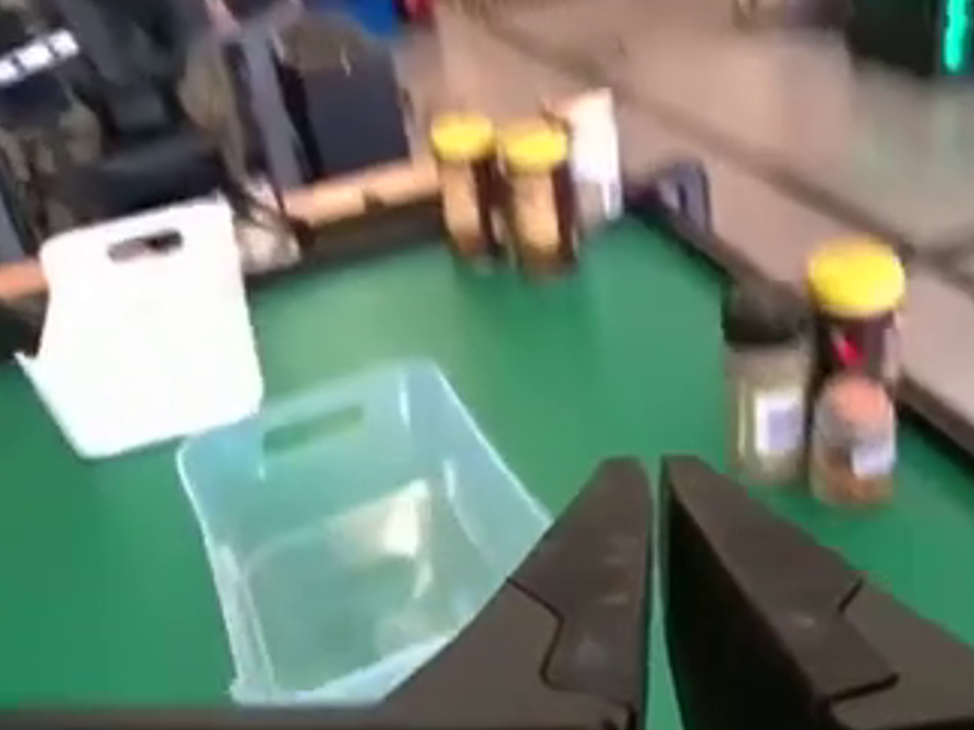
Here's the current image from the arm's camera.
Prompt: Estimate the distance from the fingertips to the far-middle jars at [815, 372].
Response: 426 mm.

